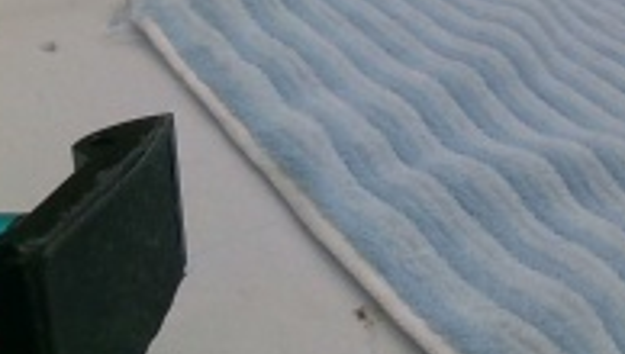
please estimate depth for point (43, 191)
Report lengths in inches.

8.2 in

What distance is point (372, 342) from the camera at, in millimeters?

180 mm

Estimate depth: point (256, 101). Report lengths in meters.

0.250 m

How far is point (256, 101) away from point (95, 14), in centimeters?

8.3 cm

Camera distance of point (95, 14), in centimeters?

28.2 cm

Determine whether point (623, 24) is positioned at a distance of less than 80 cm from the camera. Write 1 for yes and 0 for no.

1

